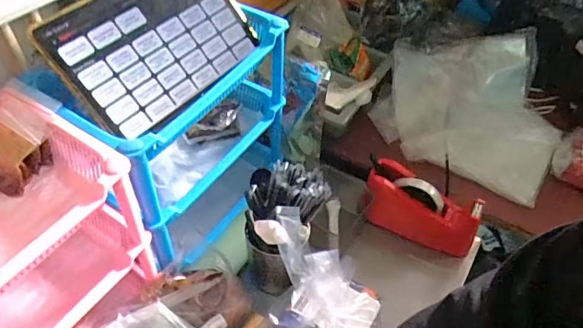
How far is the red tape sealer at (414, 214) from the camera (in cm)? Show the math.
Edges: (366, 184), (477, 233)
Actual span ≈ 20.8 cm
Span in the image = √((477 − 366)² + (233 − 184)²) = 121 px
Focal length ≈ 460 px
Distance from the camera = focal length × actual span ÷ span in the image = 460 × 20.8 ÷ 121 = 79.1 cm
